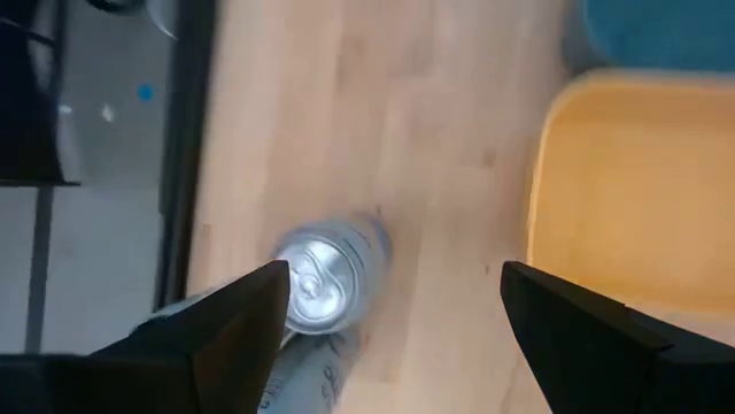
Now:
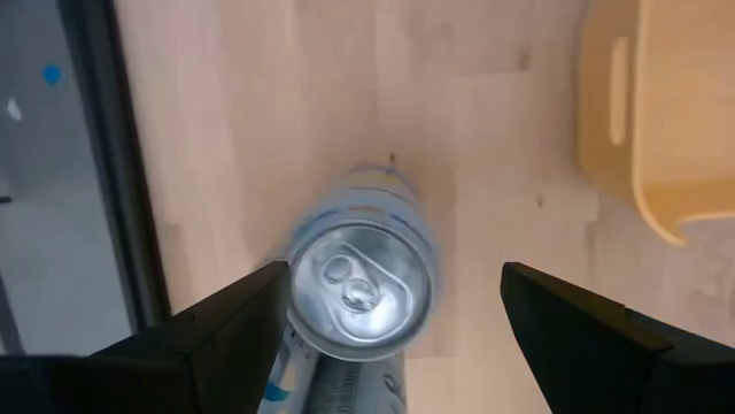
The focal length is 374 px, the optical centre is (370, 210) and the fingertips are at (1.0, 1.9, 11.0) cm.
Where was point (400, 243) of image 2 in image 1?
[343, 257]
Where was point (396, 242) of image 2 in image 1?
[341, 256]
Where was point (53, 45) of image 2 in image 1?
[154, 71]
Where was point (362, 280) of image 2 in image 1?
[314, 276]
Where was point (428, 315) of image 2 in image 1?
[353, 313]
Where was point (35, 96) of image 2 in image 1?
[127, 106]
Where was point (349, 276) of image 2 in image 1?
[306, 272]
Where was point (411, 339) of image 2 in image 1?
[336, 327]
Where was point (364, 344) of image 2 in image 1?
[306, 322]
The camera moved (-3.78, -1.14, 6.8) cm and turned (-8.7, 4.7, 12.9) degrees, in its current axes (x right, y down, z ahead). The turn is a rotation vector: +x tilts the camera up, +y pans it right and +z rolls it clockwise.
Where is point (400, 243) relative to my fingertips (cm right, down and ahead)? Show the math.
Match in image 1: (343, 257)
Lens distortion: small
Without the rotation = (343, 257) rotated by (8.7, -4.7, -12.9) degrees = (317, 209)
Shift in x = 317 - 400 = -83 px
Pixels from centre = 317 - 370 = -53 px
Depth = (focal length × move right - pixels from centre × move ahead) / shift = (374 × (-3.78) - (-53) × 6.8) / (-83) = (-1413.72 - (-360.4)) / (-83) = -1053.32 / (-83) = 12.7 cm
Right of the camera = (x - centre x) × depth / focal length = (400 - 370) × 12.7 / 374 = 1.0 cm
Down from the camera = (y - centre y) × depth / focal length = (243 - 210) × 12.7 / 374 = 1.1 cm
From the fingertips = (right, down, depth) - fingertips = (1.0, 1.1, 12.7) - (1.0, 1.9, 11.0) = (0.0, -0.8, 1.7) cm
If I closed now, would that point be between the fingertips? no
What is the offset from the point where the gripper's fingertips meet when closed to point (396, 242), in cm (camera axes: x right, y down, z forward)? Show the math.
Match in image 1: (341, 256)
Lens distortion: small
Without the rotation = (341, 256) rotated by (8.7, -4.7, -12.9) degrees = (315, 208)
Shift in x = 315 - 396 = -81 px
Pixels from centre = 315 - 370 = -55 px
Depth = (focal length × move right - pixels from centre × move ahead) / shift = (374 × (-3.78) - (-55) × 6.8) / (-81) = (-1413.72 - (-374)) / (-81) = -1039.72 / (-81) = 12.8 cm
Right of the camera = (x - centre x) × depth / focal length = (396 - 370) × 12.8 / 374 = 0.9 cm
Down from the camera = (y - centre y) × depth / focal length = (242 - 210) × 12.8 / 374 = 1.1 cm
From the fingertips = (right, down, depth) - fingertips = (0.9, 1.1, 12.8) - (1.0, 1.9, 11.0) = (-0.1, -0.8, 1.8) cm
If I closed now, would that point be between the fingertips? no
